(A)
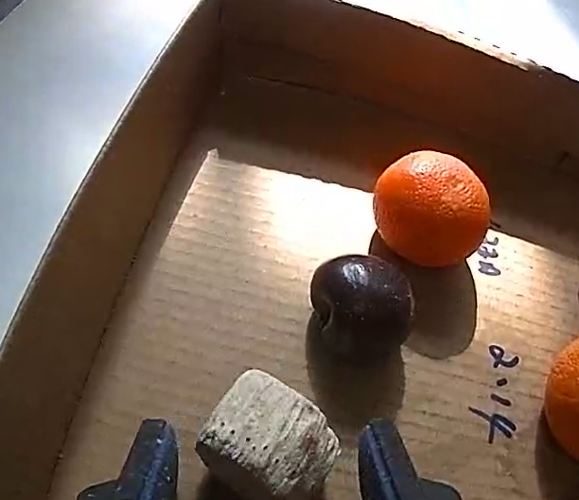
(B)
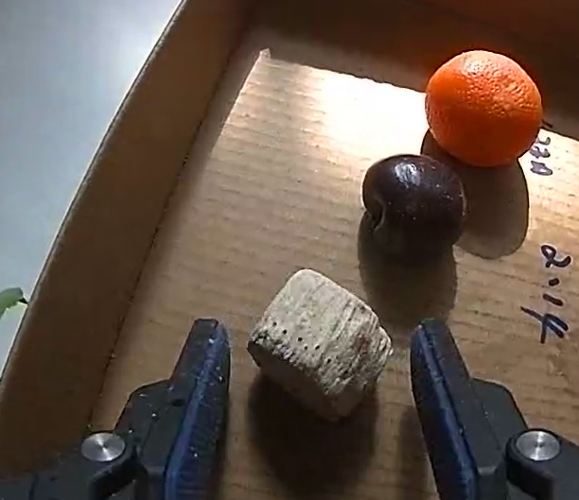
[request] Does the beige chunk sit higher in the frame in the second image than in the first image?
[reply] Yes
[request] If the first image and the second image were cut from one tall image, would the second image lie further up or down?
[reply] Down
